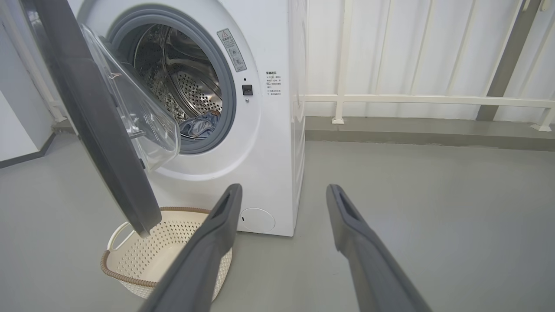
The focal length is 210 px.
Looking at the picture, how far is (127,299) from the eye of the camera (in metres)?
0.502

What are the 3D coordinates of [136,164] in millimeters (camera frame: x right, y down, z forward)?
(-156, 10, 238)

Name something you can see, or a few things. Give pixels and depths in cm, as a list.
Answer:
- white railing [434, 99]: 105.8 cm
- clothes [200, 125]: 63.1 cm

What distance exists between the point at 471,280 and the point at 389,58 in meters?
0.955

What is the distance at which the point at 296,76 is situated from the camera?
0.466 metres

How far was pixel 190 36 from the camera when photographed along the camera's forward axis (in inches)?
15.78

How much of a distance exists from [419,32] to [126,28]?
3.757 ft

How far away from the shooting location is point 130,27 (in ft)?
1.359

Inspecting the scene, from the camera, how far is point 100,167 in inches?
8.27

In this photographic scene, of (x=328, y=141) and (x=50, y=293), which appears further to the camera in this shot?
(x=328, y=141)

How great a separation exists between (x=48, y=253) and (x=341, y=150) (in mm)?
1201

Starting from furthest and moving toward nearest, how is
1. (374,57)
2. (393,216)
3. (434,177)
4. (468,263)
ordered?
(374,57)
(434,177)
(393,216)
(468,263)

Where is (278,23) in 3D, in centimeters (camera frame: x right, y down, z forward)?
(0.4, -22.0, 35.2)

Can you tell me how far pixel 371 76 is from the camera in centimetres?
108.5

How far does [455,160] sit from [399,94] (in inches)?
16.22

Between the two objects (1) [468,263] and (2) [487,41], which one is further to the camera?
(2) [487,41]

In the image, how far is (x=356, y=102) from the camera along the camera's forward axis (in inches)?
47.70

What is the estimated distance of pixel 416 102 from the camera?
42.92 inches
